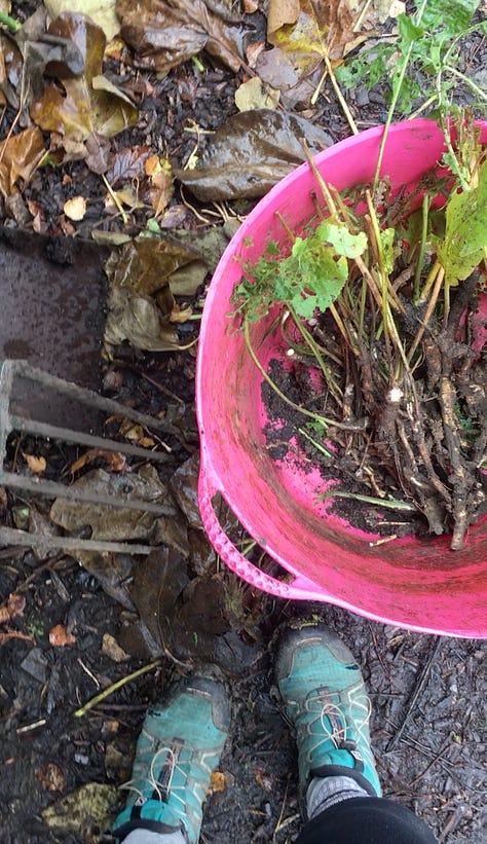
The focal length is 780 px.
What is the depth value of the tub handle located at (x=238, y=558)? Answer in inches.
25.3 in
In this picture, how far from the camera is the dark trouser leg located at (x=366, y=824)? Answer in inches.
29.1 in
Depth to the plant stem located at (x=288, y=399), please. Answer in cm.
80.2 cm
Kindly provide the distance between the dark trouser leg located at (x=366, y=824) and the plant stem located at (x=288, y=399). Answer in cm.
41.7 cm
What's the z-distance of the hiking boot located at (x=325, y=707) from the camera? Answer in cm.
86.6 cm
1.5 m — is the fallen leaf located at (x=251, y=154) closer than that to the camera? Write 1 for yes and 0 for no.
1
